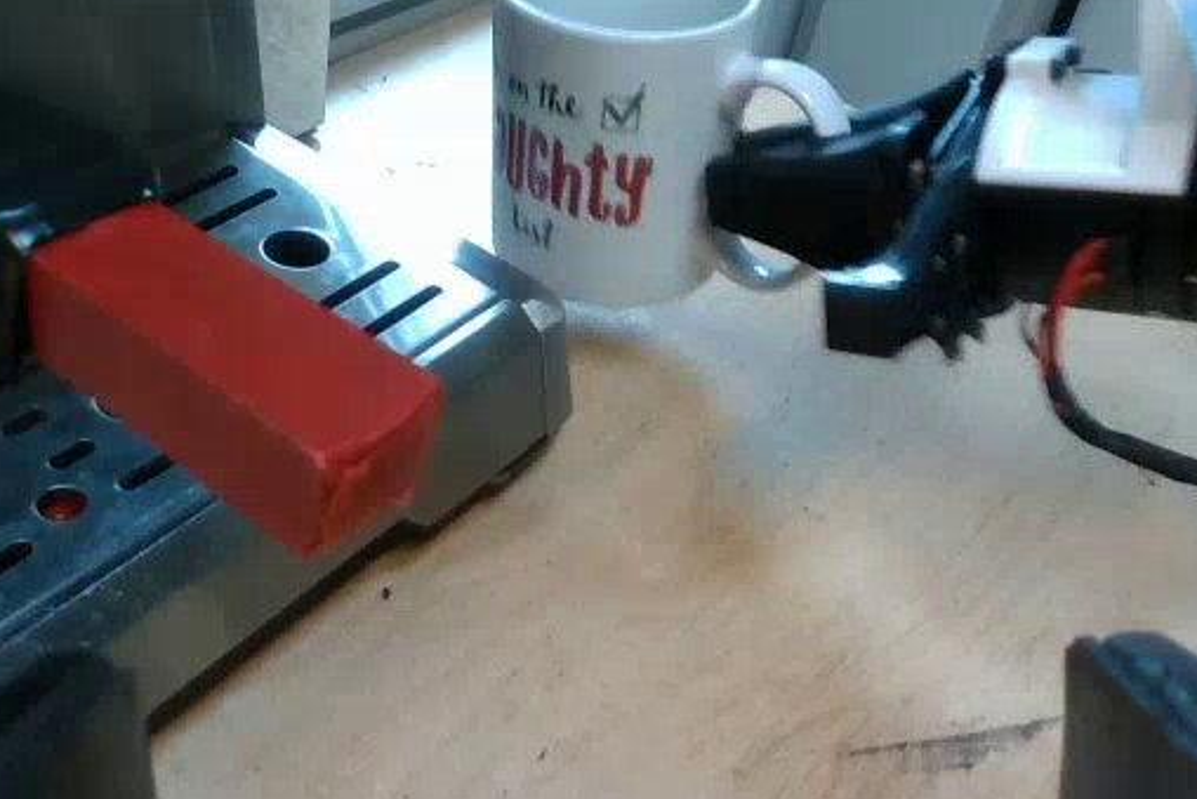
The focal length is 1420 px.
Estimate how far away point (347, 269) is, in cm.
40.4
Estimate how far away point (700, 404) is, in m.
0.482
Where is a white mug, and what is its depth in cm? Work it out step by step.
Pixel: (625, 69)
Endpoints: (496, 117), (847, 121)
Span in the image = √((847 − 496)² + (121 − 117)²) = 351 px
Real span ≈ 10.6 cm
Distance from the camera = focal length × real span / span in the image = 1420 × 10.6 / 351 = 42.9 cm
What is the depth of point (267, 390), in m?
0.153
